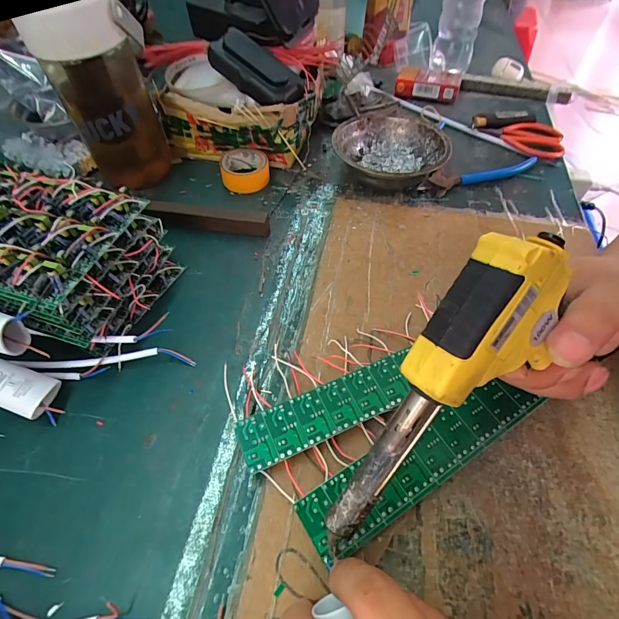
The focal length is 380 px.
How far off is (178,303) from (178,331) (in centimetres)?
3.3

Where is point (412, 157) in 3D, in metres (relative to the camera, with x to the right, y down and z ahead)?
(0.124, -0.184, 0.456)

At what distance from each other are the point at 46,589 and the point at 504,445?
293mm

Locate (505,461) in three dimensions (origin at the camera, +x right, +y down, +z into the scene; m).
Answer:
(0.130, 0.101, 0.250)

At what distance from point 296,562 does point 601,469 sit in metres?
0.205

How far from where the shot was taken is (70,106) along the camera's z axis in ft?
1.181

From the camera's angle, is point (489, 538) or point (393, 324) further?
point (393, 324)

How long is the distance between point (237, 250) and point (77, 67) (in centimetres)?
20.9

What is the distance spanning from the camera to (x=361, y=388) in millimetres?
266

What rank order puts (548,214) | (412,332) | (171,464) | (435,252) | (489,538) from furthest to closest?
(548,214), (435,252), (412,332), (171,464), (489,538)

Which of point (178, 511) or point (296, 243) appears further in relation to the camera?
point (296, 243)

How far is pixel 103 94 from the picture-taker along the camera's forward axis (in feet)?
1.174

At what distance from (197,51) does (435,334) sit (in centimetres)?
46.1

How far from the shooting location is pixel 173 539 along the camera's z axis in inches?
8.96

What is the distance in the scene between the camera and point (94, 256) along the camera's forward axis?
0.262 metres

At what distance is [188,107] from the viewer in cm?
41.4

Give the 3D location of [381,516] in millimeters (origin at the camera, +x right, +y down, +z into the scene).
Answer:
(42, 121, 221)

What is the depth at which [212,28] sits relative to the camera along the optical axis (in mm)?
475

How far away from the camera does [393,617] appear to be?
14.9cm

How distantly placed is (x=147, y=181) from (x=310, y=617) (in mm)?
437

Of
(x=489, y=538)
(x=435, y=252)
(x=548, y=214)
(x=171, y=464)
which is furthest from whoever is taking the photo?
(x=548, y=214)

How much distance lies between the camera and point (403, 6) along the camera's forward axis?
58.2 cm
